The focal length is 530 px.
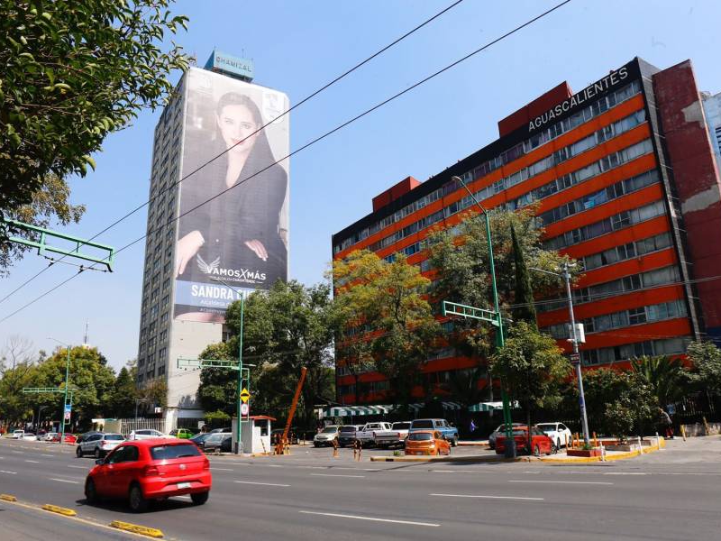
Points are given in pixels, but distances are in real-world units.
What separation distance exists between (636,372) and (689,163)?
64.6 feet

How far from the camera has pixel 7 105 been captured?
21.0 feet

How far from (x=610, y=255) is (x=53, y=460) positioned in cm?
4477

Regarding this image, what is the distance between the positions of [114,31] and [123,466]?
926 centimetres

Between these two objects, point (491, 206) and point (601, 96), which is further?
point (491, 206)

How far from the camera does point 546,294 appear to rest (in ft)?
153

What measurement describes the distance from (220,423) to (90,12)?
62.3m

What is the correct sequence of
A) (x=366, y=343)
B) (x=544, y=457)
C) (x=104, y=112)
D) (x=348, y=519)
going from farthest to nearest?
(x=366, y=343), (x=544, y=457), (x=348, y=519), (x=104, y=112)

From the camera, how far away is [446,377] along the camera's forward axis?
205ft

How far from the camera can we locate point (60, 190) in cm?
1569

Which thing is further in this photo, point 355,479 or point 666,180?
point 666,180

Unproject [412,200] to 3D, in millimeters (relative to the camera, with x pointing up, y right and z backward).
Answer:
(9394, 6963, -71540)

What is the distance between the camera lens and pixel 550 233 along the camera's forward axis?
52.0 meters

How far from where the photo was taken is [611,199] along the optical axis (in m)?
46.7

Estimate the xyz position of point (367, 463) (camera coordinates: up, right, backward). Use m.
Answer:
(-9.39, 0.32, -25.77)

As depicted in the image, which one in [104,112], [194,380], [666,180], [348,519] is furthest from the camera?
[194,380]

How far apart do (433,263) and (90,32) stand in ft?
139

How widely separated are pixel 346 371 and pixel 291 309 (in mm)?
24839

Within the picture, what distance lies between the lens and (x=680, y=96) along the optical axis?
144 ft

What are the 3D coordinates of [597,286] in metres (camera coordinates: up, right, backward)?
(-1.41, 21.04, -47.33)

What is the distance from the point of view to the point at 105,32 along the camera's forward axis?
685 centimetres

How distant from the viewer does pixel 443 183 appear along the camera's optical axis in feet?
217

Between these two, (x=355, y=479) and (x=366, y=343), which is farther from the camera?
(x=366, y=343)
